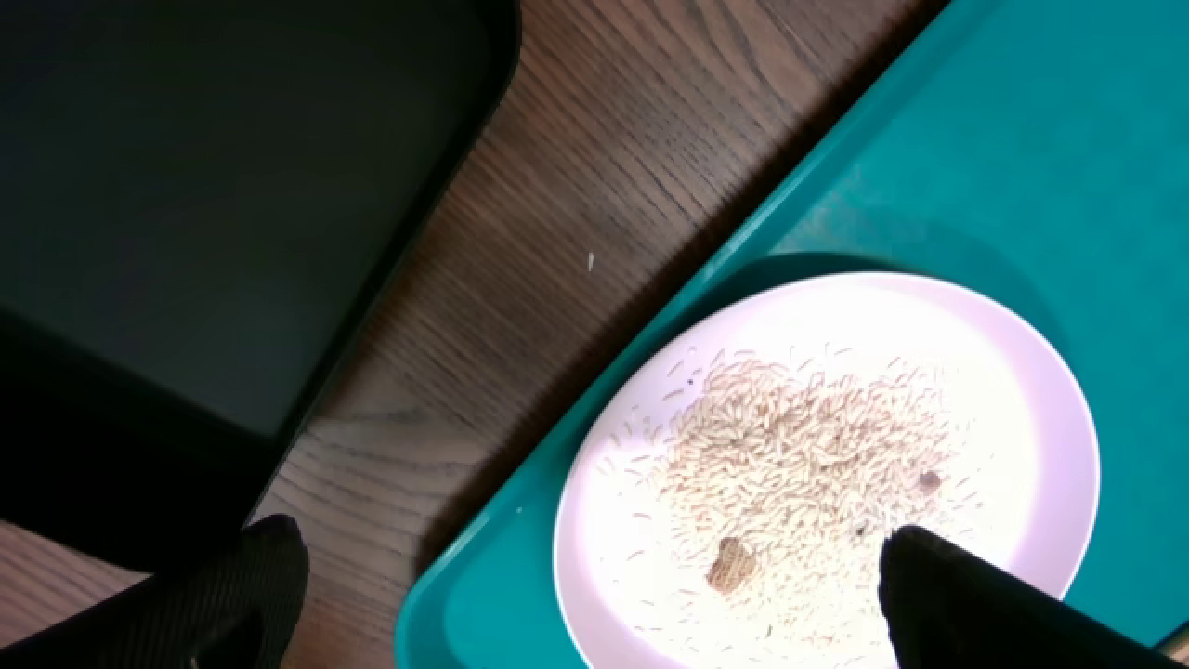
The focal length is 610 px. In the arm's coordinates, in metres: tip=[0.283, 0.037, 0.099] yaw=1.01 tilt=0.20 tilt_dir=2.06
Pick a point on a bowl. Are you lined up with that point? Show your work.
Bowl: pixel (885, 314)
Where the gripper would land: (563, 347)
Offset right in the picture ~ 0.100 m
Offset up in the picture ~ 0.014 m
Picture right, in the arm's axes = (cos(yaw), sin(yaw)) = (cos(1.01), sin(1.01)) = (0.532, 0.847)
Picture up, in the arm's axes = (-sin(yaw), cos(yaw)) = (-0.847, 0.532)
Move = offset right * picture right + offset up * picture up = 0.100 * (0.532, 0.847) + 0.014 * (-0.847, 0.532) = (0.041, 0.092) m
Goal = tip + move = (0.283, 0.037) + (0.041, 0.092) = (0.324, 0.129) m
Distance to move = sqrt(0.041**2 + 0.092**2) = 0.101 m
Lined up (within 0.02 m)? 0.101 >= 0.02, so no
